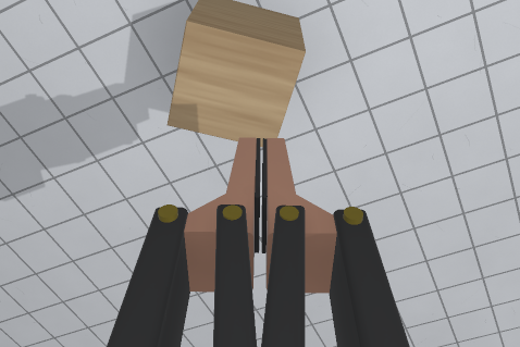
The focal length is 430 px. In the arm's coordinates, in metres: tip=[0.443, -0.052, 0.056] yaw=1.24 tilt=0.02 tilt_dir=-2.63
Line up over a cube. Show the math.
Cube: at (236, 70)
Spot straight below the gripper: (263, 98)
Offset right in the picture ≈ -0.011 m
Offset up in the picture ≈ 0.013 m
Picture right, in the arm's axes = (cos(yaw), sin(yaw)) = (cos(1.24), sin(1.24)) = (0.325, 0.946)
Picture up, in the arm's axes = (-sin(yaw), cos(yaw)) = (-0.946, 0.325)
Move = offset right × picture right + offset up × picture up = -0.011 × (0.325, 0.946) + 0.013 × (-0.946, 0.325) = (-0.016, -0.006) m
Target = tip + move = (0.443, -0.052) + (-0.016, -0.006) = (0.427, -0.058) m
Distance to move = √((-0.016)² + (-0.006)²) = 0.017 m
Lined up before the move (within 0.02 m)? 0.017 < 0.02, so yes
